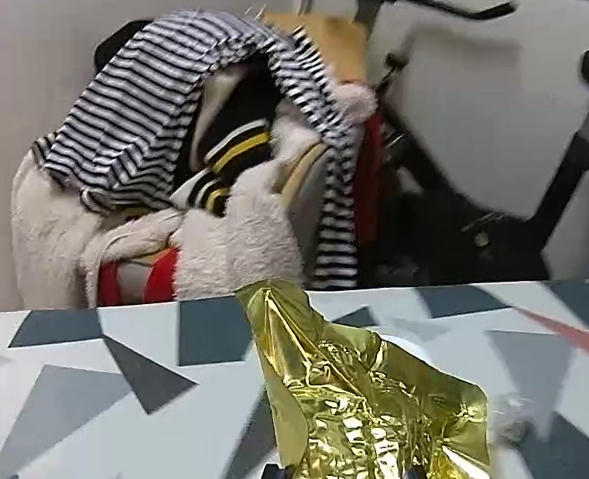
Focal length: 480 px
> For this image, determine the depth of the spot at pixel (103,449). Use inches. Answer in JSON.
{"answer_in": 12.9}
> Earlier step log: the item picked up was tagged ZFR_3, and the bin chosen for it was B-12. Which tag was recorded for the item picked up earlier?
The item picked up earlier was tagged ZFR_3.
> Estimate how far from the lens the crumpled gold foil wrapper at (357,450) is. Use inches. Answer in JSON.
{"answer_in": 4.6}
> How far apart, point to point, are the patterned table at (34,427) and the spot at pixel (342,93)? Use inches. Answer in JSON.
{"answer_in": 27.2}
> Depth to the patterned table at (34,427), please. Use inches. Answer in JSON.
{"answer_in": 13.5}
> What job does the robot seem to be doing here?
Handling a foil wrapper
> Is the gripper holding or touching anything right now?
Its dark tips appear to be at the lower edge of a crumpled gold foil sheet.
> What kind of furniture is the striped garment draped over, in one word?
Chair
